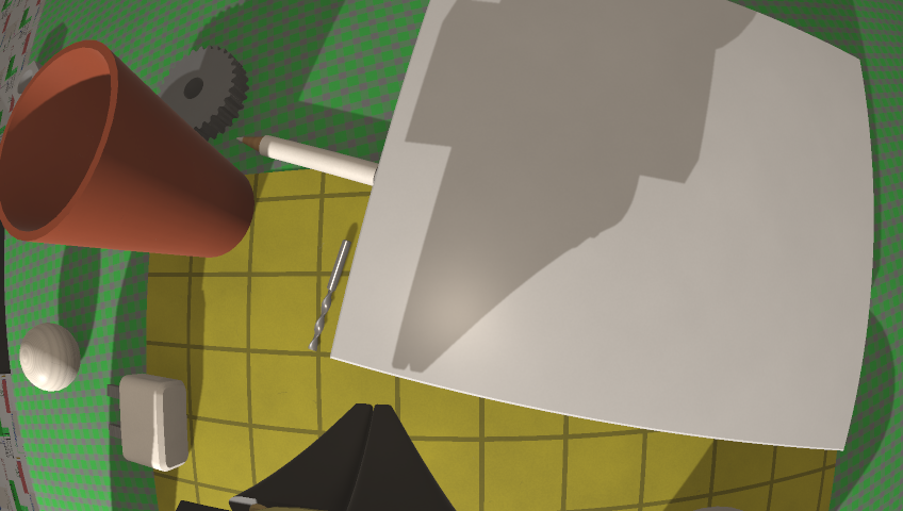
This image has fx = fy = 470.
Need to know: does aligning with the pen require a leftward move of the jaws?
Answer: yes
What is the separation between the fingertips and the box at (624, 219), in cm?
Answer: 11.0 centimetres
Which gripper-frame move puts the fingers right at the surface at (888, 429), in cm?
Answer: 27.6 centimetres to the right, then 5.3 centimetres down, then 0.8 centimetres forward
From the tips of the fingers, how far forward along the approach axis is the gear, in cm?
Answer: 11.4 centimetres
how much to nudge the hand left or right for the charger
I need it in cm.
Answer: 11.7 centimetres to the left
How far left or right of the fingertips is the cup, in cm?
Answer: 7.3 centimetres to the left
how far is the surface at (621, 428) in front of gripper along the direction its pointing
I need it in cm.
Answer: 2.9 centimetres
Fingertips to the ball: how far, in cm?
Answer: 19.5 centimetres
